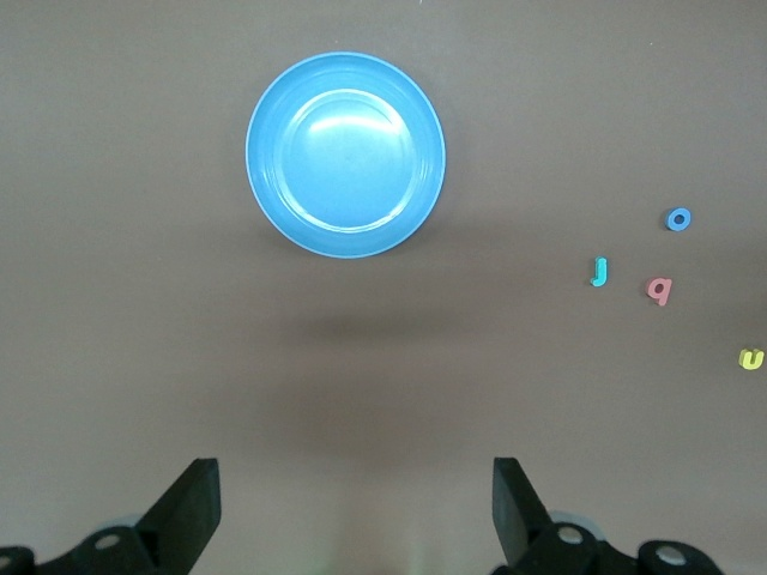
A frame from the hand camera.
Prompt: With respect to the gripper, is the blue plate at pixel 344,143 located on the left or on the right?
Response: The blue plate at pixel 344,143? left.

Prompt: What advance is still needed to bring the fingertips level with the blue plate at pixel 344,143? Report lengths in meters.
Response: That'd be 0.328 m.

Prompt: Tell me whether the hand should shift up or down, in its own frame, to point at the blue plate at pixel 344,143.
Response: Move up.

